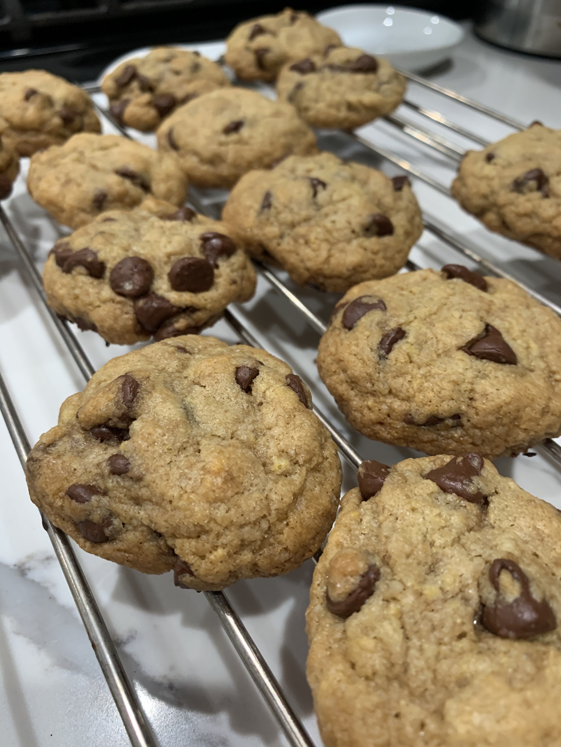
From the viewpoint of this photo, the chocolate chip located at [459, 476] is 15.4 centimetres away.
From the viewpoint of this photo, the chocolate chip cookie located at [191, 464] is 15.5 centimetres away.
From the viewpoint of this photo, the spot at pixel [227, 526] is 15.2 centimetres away.
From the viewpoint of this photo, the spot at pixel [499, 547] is 14.5 centimetres away.
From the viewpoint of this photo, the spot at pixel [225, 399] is 16.8 centimetres away.
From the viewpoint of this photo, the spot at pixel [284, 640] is 16.8 centimetres away.
